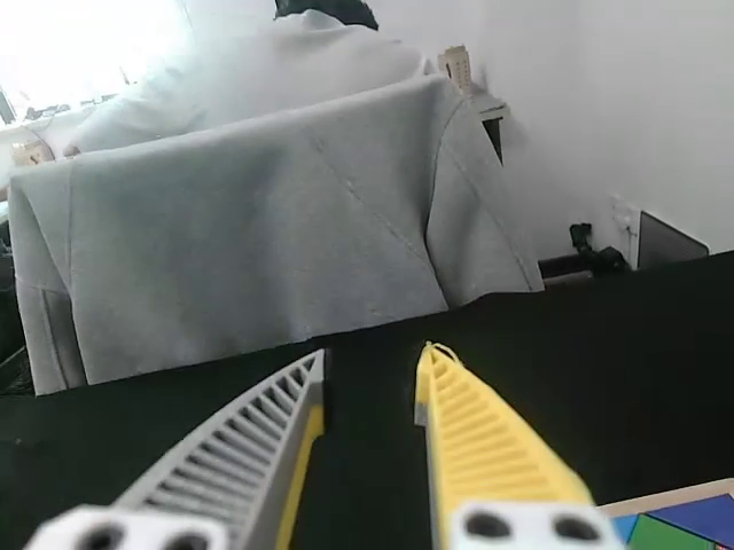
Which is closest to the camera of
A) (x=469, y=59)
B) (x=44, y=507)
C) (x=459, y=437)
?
(x=459, y=437)

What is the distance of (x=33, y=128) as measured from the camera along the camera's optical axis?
227.9 cm

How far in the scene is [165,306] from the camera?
0.560 meters

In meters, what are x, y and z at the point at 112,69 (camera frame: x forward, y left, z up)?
(2.266, 1.044, 0.861)

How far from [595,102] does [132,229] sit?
1363mm

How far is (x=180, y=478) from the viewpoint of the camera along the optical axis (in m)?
0.082

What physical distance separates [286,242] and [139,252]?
0.150 m

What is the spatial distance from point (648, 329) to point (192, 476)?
47.4 centimetres

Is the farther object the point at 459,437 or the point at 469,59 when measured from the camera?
the point at 469,59

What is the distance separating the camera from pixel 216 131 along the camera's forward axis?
511 millimetres

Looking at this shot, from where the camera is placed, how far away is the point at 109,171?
0.505 metres

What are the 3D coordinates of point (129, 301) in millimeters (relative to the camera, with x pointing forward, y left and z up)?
(551, 237, -35)

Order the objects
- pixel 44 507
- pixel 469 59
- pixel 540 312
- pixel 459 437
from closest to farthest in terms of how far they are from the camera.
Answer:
1. pixel 459 437
2. pixel 44 507
3. pixel 540 312
4. pixel 469 59

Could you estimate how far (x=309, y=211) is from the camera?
534 millimetres

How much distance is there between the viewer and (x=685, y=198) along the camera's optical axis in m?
1.266

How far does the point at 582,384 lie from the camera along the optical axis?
42.0 cm

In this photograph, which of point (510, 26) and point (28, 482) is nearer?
point (28, 482)

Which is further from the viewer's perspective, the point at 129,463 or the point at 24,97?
the point at 24,97

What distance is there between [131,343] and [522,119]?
161.4cm

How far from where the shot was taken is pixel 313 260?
552mm

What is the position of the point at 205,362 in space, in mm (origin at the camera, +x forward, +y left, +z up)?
(567, 161, -102)

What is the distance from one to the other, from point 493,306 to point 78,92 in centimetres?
237.2

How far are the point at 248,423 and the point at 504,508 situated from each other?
0.046 m
